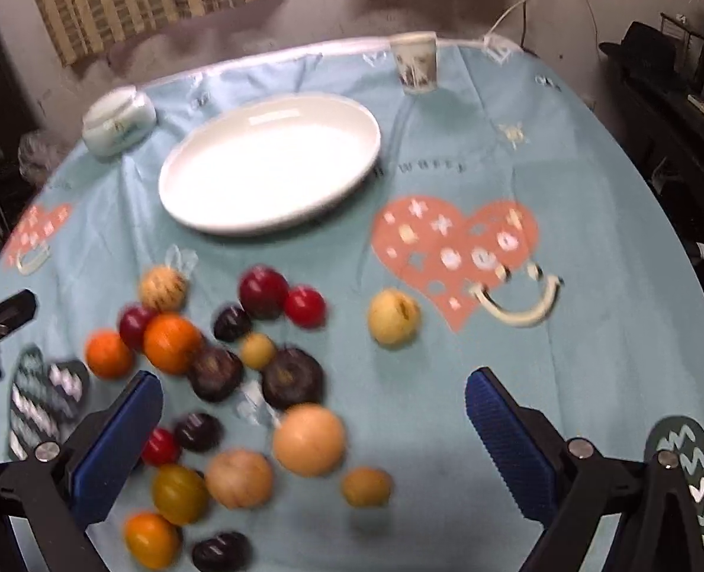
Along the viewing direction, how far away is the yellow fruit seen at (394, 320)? About 24.0 centimetres
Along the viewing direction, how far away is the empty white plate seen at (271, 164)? About 39.6 centimetres
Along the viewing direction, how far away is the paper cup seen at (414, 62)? About 42.9 centimetres
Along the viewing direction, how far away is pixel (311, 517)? About 19.6 centimetres
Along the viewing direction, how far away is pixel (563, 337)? About 24.3 centimetres
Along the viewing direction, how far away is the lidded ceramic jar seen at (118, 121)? About 43.9 centimetres
